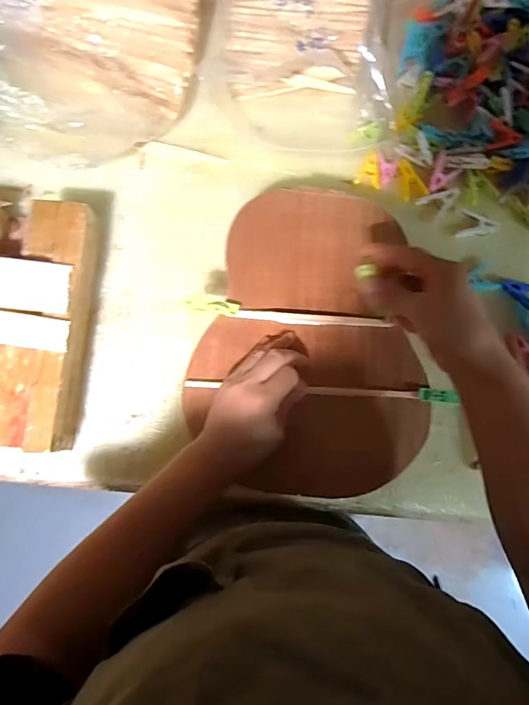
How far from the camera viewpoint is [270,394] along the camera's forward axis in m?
0.40

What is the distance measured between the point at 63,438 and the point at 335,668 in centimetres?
36.7

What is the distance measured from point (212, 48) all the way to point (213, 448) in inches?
19.81

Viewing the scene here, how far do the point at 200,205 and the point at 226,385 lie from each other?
0.868 ft

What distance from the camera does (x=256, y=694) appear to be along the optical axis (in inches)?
7.46

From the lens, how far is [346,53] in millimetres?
561

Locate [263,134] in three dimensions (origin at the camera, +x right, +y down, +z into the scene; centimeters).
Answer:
(-0.2, -28.6, 57.9)

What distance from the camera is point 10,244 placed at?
20.31 inches

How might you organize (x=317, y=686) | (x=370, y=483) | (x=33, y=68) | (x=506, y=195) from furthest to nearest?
(x=506, y=195), (x=33, y=68), (x=370, y=483), (x=317, y=686)

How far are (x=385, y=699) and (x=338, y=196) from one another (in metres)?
0.44

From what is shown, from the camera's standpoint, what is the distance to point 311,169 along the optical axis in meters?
0.57

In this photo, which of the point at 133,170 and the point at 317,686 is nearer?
the point at 317,686

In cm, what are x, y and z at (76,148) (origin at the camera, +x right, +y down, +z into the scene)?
(-22.3, -24.1, 52.0)

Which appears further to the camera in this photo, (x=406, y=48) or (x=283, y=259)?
(x=406, y=48)

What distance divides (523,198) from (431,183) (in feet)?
0.39

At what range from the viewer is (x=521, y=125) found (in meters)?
0.58

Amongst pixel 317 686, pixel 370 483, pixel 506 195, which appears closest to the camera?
pixel 317 686

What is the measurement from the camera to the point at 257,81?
0.58 metres

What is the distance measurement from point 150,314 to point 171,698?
16.47 inches

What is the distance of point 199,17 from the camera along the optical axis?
54.9 centimetres

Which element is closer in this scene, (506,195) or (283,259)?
(283,259)

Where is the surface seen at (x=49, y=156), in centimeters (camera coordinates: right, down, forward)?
(-25.0, -22.8, 51.2)

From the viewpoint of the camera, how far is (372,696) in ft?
0.63
